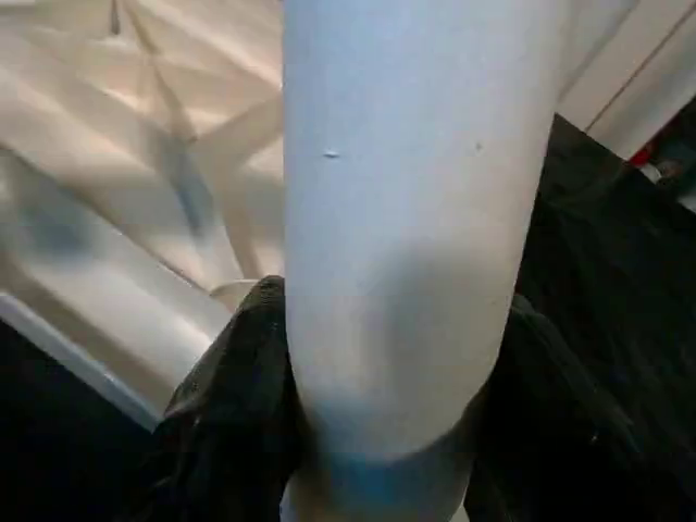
Work out whether the spot at (176,184) or the thick white leg at (408,230) is the more distant one.
spot at (176,184)
please estimate depth for the white tabletop at (141,164)
Report lengths in inches. Digits only.
10.4
Does the camera see the spot at (203,176) from a shorter distance than the spot at (386,295)? (yes/no)
no
